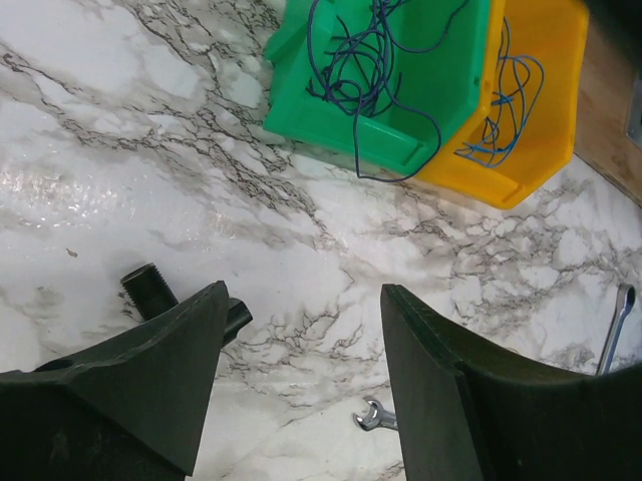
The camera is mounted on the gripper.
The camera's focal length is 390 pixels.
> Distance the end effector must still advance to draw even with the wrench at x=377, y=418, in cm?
1.3
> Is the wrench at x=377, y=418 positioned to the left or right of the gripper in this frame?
right
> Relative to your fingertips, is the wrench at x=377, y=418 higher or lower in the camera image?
lower
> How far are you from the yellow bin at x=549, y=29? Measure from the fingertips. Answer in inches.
13.0
